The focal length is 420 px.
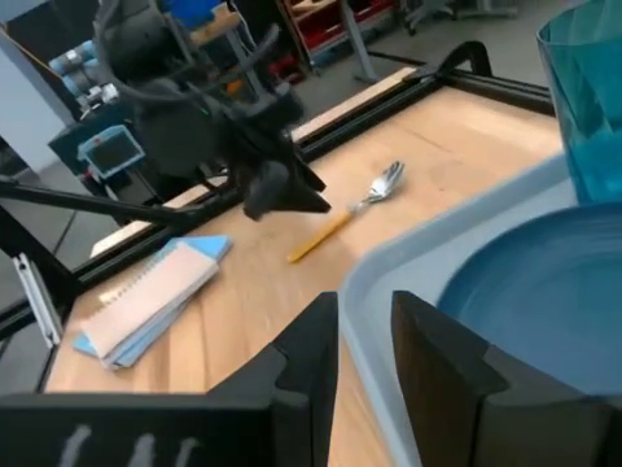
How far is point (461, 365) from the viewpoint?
65 mm

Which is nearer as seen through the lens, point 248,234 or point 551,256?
point 551,256

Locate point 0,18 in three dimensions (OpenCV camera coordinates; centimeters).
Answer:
(-274.0, -189.5, 372.9)

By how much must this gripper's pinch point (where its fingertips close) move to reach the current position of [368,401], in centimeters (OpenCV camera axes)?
(3.1, 11.0, 20.9)

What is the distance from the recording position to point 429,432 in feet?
0.254

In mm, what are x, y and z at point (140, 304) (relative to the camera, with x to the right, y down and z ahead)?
(-220, 91, 544)

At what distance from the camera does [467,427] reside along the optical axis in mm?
62

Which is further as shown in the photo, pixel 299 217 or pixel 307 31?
pixel 307 31

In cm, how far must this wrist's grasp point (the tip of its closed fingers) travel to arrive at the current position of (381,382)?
22.4

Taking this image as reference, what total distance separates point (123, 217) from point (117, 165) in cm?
207.2

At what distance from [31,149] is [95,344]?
4793 millimetres

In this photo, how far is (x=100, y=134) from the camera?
240.6 centimetres

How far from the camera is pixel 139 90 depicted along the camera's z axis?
0.350 m

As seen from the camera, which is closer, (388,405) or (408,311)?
(408,311)

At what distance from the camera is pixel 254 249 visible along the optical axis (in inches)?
22.32

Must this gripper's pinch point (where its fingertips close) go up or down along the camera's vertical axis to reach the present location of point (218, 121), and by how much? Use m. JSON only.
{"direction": "up", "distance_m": 0.123}

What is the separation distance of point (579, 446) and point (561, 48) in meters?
0.311

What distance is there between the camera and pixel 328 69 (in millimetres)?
3847

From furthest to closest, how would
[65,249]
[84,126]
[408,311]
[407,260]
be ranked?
[65,249]
[84,126]
[407,260]
[408,311]

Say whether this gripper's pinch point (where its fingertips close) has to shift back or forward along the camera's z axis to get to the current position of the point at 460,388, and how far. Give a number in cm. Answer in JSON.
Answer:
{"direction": "back", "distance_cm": 4.5}

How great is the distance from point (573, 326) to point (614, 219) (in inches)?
3.97

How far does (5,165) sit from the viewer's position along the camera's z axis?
14.948ft

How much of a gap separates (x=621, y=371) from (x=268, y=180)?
30.3 centimetres

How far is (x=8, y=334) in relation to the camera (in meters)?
0.695

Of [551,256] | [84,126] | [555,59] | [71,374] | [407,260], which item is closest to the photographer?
[555,59]

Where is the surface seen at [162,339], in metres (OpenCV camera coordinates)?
(-0.176, 0.125, 0.499)

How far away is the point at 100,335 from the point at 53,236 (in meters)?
3.602
